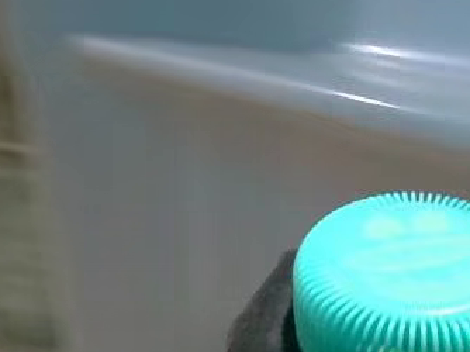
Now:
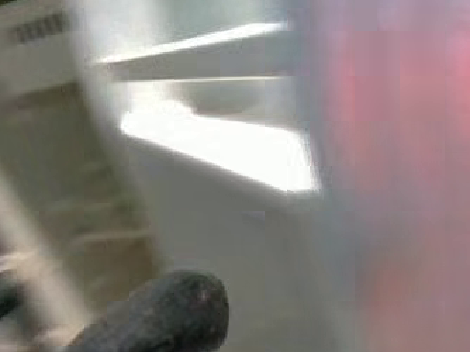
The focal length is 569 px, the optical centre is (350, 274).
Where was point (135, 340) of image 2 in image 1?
on the gripper
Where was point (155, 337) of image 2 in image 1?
on the gripper
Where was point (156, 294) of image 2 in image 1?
on the gripper
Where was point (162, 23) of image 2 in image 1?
out of view
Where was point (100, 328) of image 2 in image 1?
on the gripper
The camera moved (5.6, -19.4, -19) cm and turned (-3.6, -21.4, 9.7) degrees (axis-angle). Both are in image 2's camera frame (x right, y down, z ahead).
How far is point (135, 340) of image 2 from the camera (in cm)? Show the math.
Same point in image 1: it moves with the camera, so can't triangulate
Depth: about 7.1 cm
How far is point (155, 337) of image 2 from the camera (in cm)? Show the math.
Same point in image 1: it moves with the camera, so can't triangulate
Depth: about 7.3 cm
